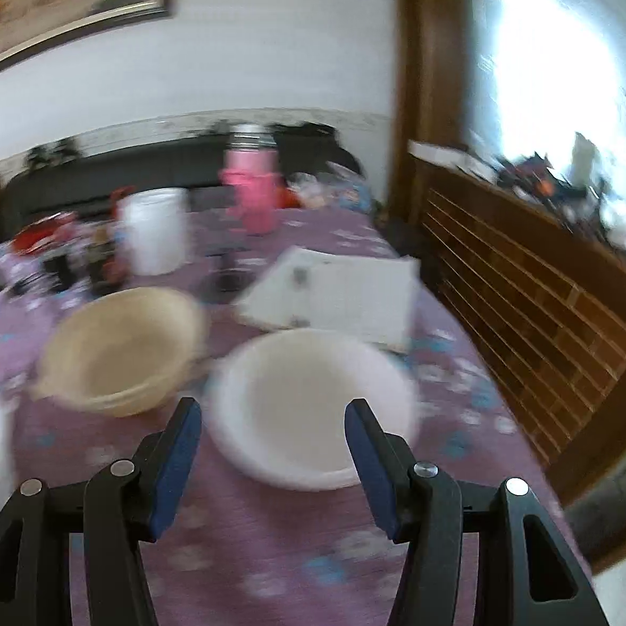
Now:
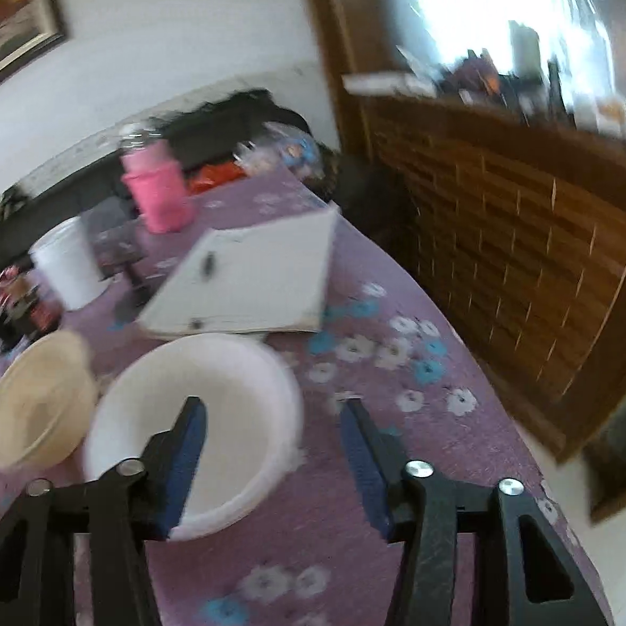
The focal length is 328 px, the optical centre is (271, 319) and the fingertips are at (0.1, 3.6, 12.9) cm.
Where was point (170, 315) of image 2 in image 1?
[265, 308]
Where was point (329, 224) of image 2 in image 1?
[409, 274]
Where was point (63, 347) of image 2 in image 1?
[168, 303]
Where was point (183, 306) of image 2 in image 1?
[277, 304]
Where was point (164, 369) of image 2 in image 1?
[288, 353]
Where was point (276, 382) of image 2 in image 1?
[397, 385]
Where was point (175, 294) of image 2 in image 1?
[269, 291]
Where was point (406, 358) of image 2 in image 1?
[470, 387]
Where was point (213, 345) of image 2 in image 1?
[348, 344]
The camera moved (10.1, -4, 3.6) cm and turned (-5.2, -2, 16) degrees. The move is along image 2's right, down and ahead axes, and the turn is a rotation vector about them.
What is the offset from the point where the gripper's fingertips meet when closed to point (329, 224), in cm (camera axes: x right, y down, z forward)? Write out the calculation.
Match in image 1: (409, 274)
Lens distortion: too large to triangulate
Estimated depth ~ 33.5 cm
Right of the camera ~ 6.2 cm
Down from the camera ~ -10.1 cm
From the fingertips = (right, down, depth) - fingertips = (6.2, -10.1, 33.5) - (0.1, 3.6, 12.9) = (6.1, -13.7, 20.6) cm
Between the fingers? no
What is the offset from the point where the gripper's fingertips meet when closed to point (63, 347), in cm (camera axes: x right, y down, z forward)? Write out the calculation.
Match in image 1: (168, 303)
Lens distortion: too large to triangulate
Estimated depth ~ 27.1 cm
Right of the camera ~ -20.2 cm
Down from the camera ~ 2.7 cm
From the fingertips = (right, down, depth) - fingertips = (-20.2, 2.7, 27.1) - (0.1, 3.6, 12.9) = (-20.3, -0.9, 14.2) cm
Between the fingers? no
